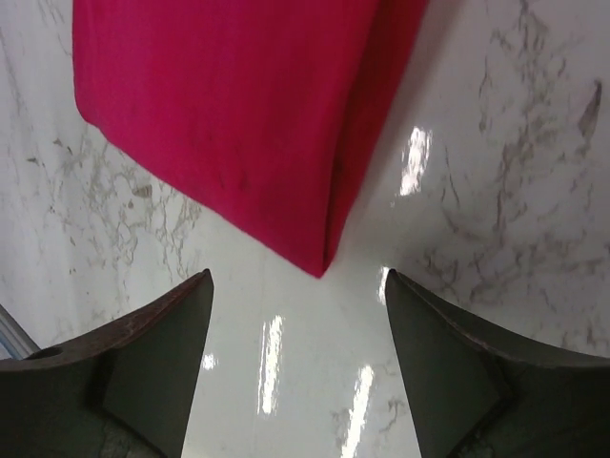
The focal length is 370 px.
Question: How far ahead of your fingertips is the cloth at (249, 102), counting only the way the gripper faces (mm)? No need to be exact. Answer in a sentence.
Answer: It's 48 millimeters.

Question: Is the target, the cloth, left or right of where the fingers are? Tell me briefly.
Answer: From what I can see, left.

